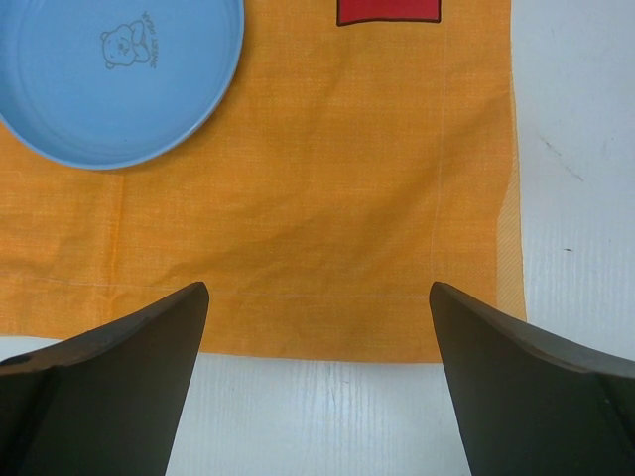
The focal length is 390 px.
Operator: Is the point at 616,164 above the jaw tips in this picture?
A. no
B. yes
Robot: B
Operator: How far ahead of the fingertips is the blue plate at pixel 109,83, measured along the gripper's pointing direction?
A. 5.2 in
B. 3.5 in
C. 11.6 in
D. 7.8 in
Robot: D
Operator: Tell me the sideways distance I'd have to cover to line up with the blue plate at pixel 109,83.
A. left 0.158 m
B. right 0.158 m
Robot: A
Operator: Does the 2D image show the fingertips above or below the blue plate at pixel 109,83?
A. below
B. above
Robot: A
